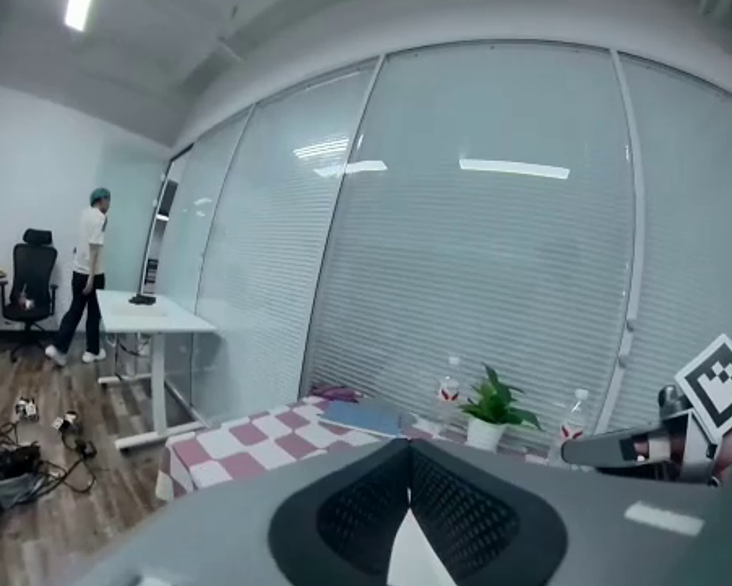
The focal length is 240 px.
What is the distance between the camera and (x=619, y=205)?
0.506 m

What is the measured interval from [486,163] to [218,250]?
1.562 m

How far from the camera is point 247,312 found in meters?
1.259

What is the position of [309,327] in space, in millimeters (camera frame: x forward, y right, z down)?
(1016, -238, 139)

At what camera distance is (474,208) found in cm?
74.2

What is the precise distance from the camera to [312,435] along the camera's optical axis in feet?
1.723

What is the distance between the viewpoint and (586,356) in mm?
512

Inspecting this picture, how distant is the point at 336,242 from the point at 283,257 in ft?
1.023

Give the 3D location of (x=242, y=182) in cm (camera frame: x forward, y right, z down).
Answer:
(148.8, -79.8, -71.1)

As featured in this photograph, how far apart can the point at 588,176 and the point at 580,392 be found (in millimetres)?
673

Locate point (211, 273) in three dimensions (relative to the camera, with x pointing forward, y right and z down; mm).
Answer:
(1520, -1005, -142)

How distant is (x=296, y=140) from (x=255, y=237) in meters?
0.580

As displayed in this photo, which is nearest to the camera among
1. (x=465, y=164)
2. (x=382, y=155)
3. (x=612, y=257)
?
(x=612, y=257)

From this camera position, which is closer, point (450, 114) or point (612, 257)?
point (612, 257)

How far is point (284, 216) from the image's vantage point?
1198 mm

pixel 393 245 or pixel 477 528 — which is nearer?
pixel 477 528

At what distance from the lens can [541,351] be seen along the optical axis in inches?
22.93

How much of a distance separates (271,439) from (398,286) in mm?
593

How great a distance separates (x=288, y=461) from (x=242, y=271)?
113.7cm

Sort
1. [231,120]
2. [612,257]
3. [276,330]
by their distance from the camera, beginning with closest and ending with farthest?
[612,257] < [276,330] < [231,120]

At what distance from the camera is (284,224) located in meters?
1.188

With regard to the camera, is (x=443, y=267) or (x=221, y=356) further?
(x=221, y=356)

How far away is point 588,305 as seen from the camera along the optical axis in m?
0.531
